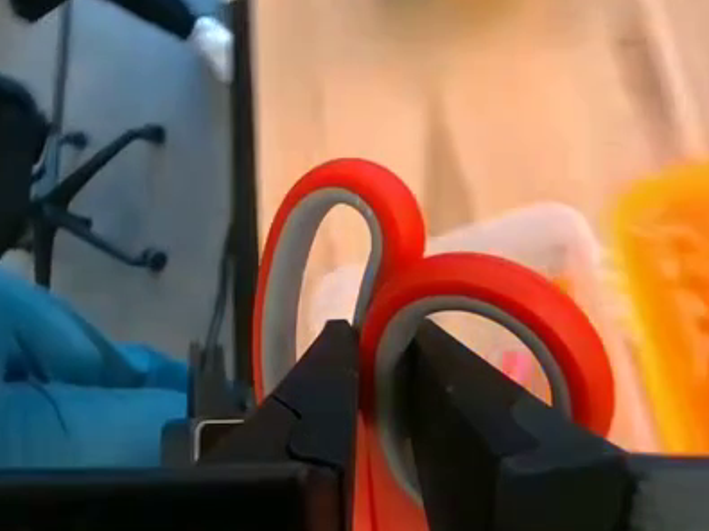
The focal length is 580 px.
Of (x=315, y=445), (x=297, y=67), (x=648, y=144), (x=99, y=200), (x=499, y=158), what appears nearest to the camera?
(x=315, y=445)

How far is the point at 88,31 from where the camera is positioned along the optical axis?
2.025m

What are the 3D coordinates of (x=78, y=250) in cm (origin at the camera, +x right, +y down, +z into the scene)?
(-86.2, -4.7, 176.7)

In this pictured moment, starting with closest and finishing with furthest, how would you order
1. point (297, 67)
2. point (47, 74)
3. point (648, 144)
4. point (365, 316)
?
1. point (365, 316)
2. point (648, 144)
3. point (297, 67)
4. point (47, 74)

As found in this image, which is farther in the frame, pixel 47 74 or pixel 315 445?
pixel 47 74

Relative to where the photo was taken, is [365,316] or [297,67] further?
[297,67]

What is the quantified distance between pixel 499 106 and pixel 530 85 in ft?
0.058

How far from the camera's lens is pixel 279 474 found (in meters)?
0.035

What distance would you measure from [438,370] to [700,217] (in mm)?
202

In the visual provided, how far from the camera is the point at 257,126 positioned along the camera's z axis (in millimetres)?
380

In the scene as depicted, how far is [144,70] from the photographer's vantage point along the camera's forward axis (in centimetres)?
180.8

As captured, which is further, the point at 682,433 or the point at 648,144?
the point at 648,144

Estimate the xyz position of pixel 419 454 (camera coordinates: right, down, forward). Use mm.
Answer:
(9, 28, 87)

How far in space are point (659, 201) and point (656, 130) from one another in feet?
0.147

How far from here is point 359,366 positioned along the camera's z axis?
0.095 meters

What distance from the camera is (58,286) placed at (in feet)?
5.826

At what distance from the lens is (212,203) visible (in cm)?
152.6

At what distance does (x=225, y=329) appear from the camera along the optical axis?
13.37 inches

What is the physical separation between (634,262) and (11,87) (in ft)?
5.324

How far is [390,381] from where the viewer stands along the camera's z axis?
0.317ft

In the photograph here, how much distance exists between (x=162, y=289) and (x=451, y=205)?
1378 millimetres

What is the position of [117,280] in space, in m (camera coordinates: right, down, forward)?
(-0.685, 0.044, 1.647)

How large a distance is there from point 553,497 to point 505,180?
0.255 metres
